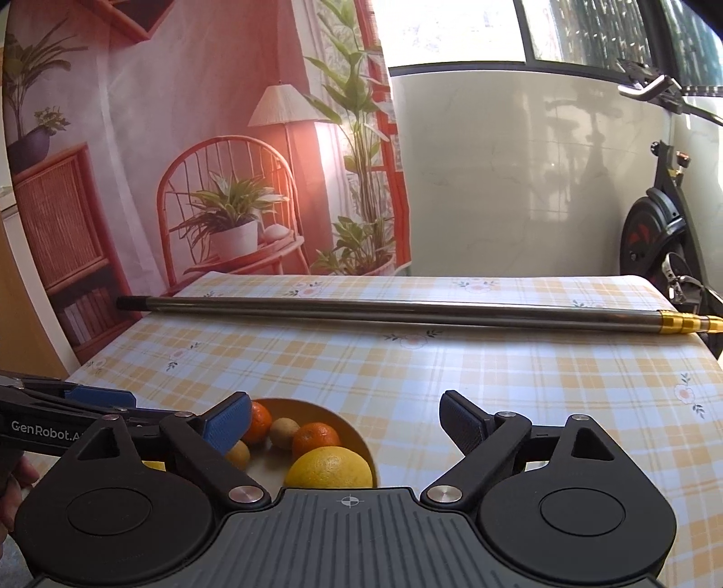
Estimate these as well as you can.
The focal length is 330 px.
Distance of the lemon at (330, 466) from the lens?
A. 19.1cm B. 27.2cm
A. 19.1cm
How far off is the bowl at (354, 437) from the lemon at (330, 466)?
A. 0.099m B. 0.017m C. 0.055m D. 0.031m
C. 0.055m
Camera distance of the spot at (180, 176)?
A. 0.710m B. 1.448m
A. 0.710m
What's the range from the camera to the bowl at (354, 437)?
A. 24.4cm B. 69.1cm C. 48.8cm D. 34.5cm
A. 24.4cm
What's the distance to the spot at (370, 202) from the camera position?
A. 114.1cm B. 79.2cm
A. 114.1cm
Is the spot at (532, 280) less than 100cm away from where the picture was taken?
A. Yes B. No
A. Yes
